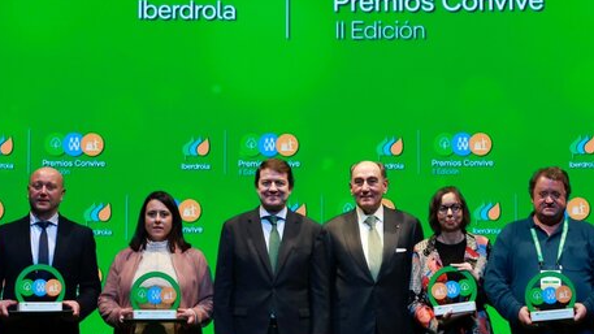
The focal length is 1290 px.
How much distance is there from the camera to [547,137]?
6.77 metres

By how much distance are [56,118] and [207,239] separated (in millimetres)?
1018

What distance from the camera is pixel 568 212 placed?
6707mm

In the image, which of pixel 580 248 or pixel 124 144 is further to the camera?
pixel 124 144

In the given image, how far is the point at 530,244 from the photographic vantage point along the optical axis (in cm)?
544

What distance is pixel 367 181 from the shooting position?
555cm

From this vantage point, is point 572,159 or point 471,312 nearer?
point 471,312

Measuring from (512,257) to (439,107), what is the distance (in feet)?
5.03

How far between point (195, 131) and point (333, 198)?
808mm

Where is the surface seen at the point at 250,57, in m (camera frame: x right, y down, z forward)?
(-0.25, -0.58, 6.88)

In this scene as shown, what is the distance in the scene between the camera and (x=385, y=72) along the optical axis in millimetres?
6855

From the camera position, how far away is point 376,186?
5552 millimetres

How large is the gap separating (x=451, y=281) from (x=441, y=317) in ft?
0.52

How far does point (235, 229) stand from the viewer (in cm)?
561

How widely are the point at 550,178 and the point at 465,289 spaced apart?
603 mm

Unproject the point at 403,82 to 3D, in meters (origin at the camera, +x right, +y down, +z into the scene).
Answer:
(0.57, -0.45, 6.84)

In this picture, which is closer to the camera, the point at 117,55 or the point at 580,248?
the point at 580,248

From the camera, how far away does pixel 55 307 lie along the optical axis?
541 cm

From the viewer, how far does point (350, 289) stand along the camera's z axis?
5.56 metres

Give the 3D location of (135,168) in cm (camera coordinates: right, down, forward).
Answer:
(-85, 1, 683)

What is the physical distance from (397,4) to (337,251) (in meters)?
1.81
